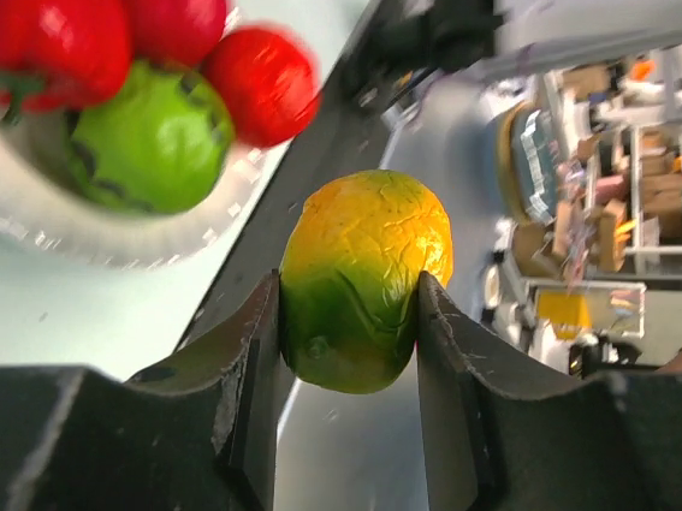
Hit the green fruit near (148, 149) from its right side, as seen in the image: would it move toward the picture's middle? No
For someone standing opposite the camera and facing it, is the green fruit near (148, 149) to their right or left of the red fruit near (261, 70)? Right
